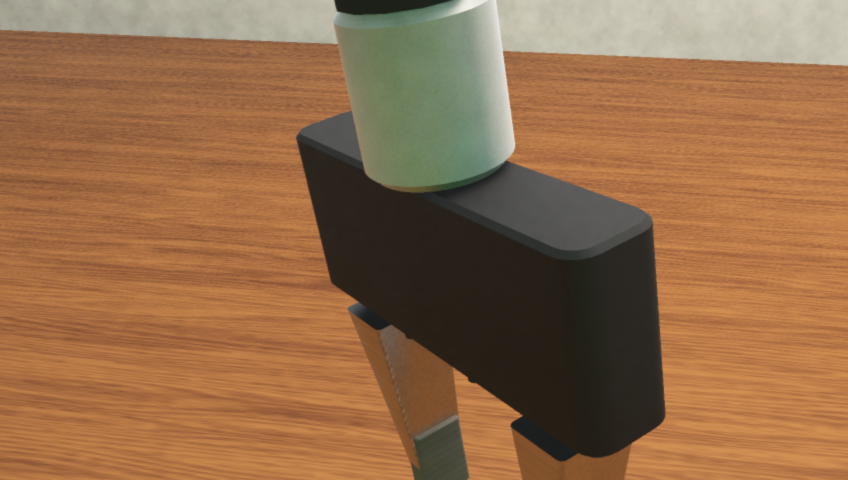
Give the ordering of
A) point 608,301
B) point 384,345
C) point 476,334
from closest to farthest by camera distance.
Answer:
1. point 608,301
2. point 476,334
3. point 384,345

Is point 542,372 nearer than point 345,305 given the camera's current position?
Yes

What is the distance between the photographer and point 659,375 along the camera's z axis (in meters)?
0.227

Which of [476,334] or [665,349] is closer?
[476,334]

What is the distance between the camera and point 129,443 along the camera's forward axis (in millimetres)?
947

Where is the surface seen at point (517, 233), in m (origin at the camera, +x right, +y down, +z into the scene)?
(0.022, -0.002, 0.216)

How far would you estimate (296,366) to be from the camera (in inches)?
42.36

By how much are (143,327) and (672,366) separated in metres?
0.638

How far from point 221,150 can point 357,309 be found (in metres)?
1.466

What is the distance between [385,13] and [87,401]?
2.939ft

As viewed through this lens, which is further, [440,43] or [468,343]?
[468,343]

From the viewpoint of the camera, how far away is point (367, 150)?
247mm

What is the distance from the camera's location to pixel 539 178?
24.1cm

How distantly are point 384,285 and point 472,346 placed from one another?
0.046 metres

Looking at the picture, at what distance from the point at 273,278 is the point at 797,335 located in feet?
2.219

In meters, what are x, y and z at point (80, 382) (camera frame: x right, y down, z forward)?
(-0.384, 0.159, 1.046)

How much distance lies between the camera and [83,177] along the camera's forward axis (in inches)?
63.44

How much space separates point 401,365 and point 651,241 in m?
0.130

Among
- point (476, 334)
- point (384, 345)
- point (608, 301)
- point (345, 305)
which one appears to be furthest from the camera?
point (345, 305)

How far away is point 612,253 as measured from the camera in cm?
20.5

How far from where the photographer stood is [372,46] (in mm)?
228

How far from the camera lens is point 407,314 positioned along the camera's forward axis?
0.931ft

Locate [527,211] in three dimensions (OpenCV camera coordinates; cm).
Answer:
(2.5, -0.7, 22.5)
